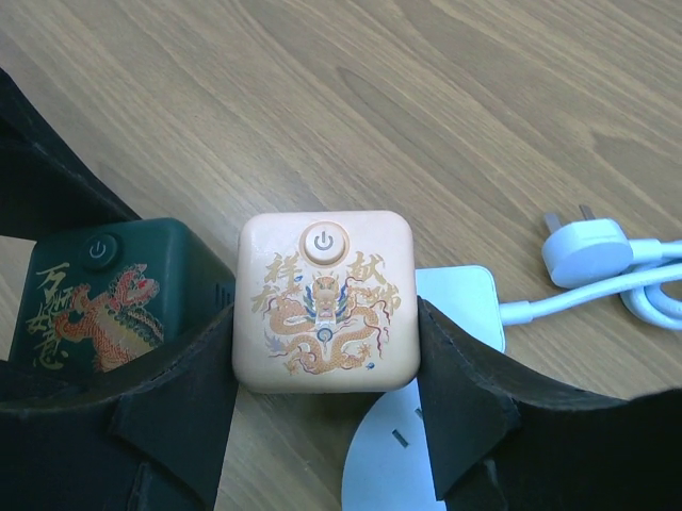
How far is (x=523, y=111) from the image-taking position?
0.248m

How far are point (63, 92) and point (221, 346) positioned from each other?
9.69 inches

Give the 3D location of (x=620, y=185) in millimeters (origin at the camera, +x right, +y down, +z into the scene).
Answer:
(154, -40, 231)

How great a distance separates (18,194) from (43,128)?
0.078ft

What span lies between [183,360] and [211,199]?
0.530 ft

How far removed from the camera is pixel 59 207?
141 mm

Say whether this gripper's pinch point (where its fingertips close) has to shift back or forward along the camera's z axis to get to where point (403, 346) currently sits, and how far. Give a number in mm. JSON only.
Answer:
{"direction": "back", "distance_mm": 25}

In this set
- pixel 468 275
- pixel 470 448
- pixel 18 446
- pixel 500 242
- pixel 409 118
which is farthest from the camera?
pixel 409 118

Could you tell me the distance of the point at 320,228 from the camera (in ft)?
0.439

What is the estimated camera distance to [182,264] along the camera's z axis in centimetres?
13.9

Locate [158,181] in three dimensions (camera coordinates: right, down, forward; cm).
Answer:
(-10.8, -4.5, 24.6)

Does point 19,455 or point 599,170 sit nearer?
point 19,455

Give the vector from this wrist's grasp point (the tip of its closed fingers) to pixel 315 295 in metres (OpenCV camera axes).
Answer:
(-0.003, -0.008, -0.021)

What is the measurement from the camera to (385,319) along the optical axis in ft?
0.414

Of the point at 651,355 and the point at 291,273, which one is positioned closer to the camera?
the point at 291,273

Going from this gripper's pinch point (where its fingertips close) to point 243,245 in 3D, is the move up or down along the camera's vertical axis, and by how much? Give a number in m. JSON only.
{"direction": "up", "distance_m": 0.023}

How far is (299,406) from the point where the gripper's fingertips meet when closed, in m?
0.079

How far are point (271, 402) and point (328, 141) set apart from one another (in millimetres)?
149

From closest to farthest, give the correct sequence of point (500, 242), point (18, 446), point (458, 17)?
1. point (18, 446)
2. point (500, 242)
3. point (458, 17)

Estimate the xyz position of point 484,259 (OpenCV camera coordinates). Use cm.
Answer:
(7.5, 0.0, 22.2)

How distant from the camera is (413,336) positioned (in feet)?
0.414

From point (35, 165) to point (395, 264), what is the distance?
11.3 centimetres

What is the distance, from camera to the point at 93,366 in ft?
0.413

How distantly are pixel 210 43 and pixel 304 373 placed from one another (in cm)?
24.4

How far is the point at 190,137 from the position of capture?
0.831ft

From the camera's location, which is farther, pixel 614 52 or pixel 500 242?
pixel 614 52

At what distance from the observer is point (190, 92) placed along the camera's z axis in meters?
0.263
